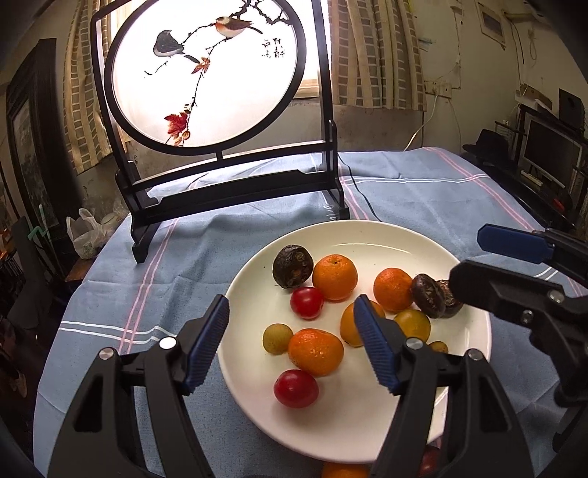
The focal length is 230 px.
Query: How far is the surface at x=126, y=250 from where the picture was taken?
A) 61.6 cm
B) 33.0 cm
Result: B)
Query: From the camera, how far is the white plate at x=367, y=235?
A) 116.9 cm
B) 26.6 cm
C) 55.8 cm
Result: B)
Query: How long would a straight line from the white plate at x=367, y=235 to the surface at x=136, y=399 be?
A) 31.2 cm
B) 62.4 cm
Result: A)
Query: Say the depth of the surface at x=279, y=204.
A) 6.6 cm
B) 12.0 cm
C) 21.8 cm
D) 39.6 cm
Result: D)
Query: Could you check which is nearer to the camera, the surface at x=136, y=399 or the surface at x=118, y=258?
A) the surface at x=136, y=399
B) the surface at x=118, y=258
Result: A)
Query: From the camera, how far is the dark fruits at x=293, y=266?
A) 14.1 cm
B) 21.3 cm
Result: B)
Query: Give the 3D distance separating the dark fruits at x=293, y=266 and the surface at x=167, y=283.
A) 31.1 cm
B) 55.4 cm
C) 17.4 cm
D) 98.9 cm
Result: C)
Query: Along the viewing direction, how far away is the surface at x=282, y=276?
A) 10.7 cm
B) 21.5 cm
Result: B)
